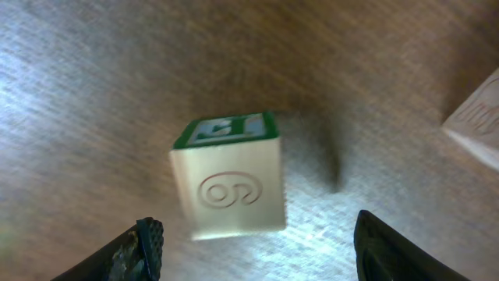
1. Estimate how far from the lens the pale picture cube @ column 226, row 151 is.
The pale picture cube @ column 226, row 151 sits about 6.9 cm away.
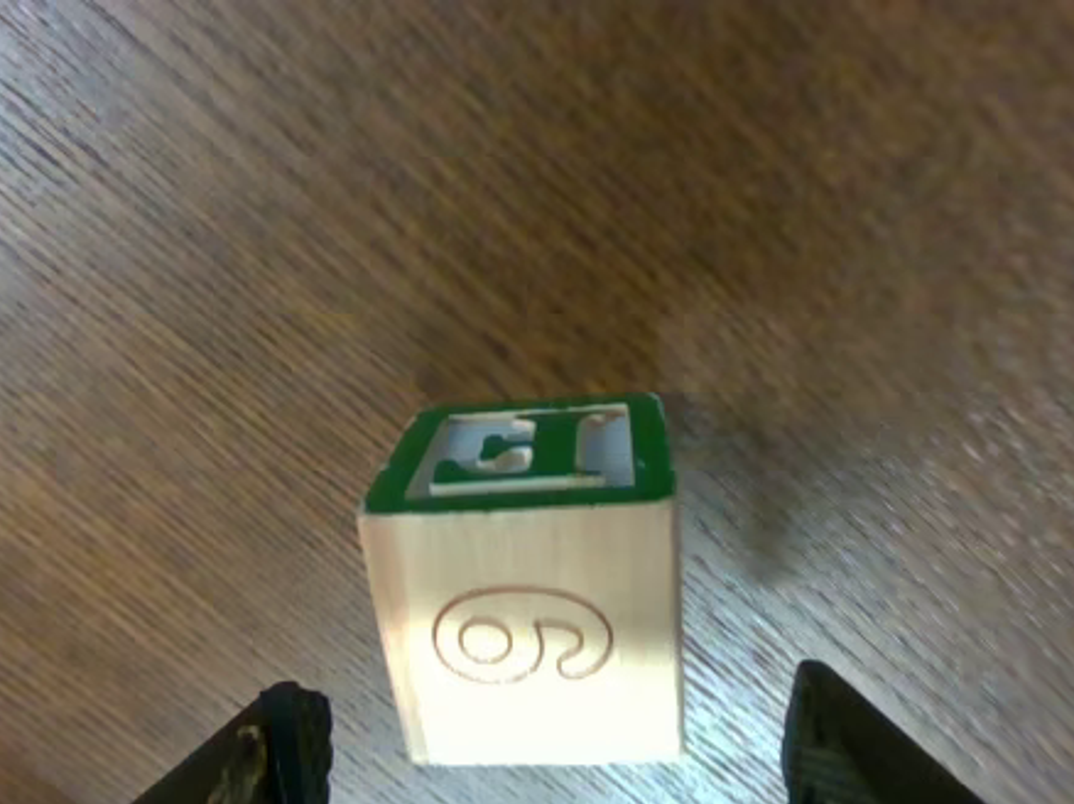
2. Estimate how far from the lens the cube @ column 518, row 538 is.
The cube @ column 518, row 538 sits about 7.6 cm away.
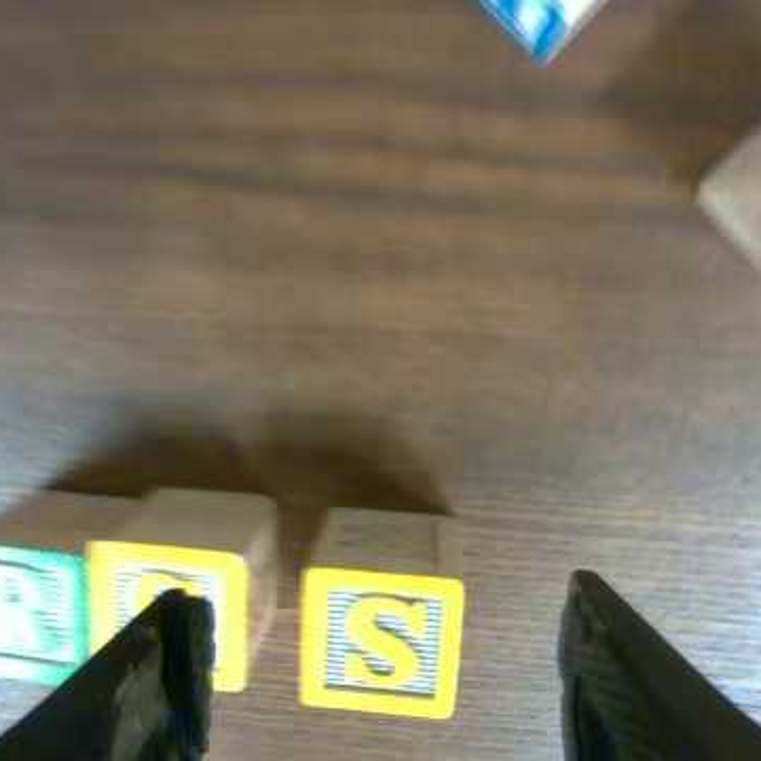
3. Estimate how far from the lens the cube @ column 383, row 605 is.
The cube @ column 383, row 605 sits about 13.4 cm away.
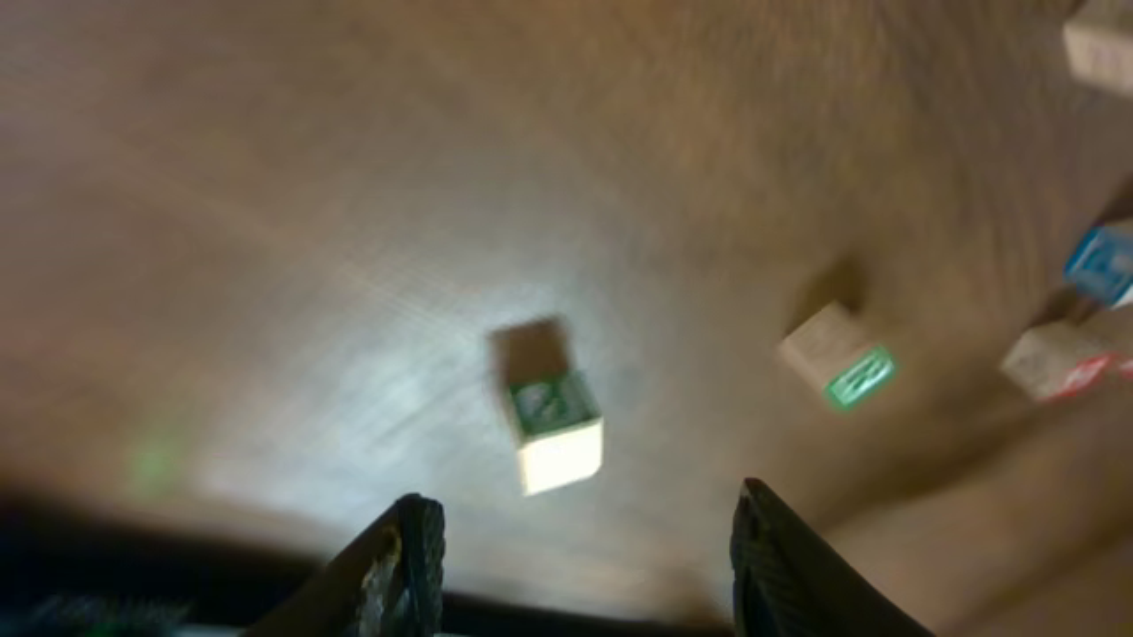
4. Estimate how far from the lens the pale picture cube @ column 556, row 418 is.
The pale picture cube @ column 556, row 418 sits about 21.4 cm away.
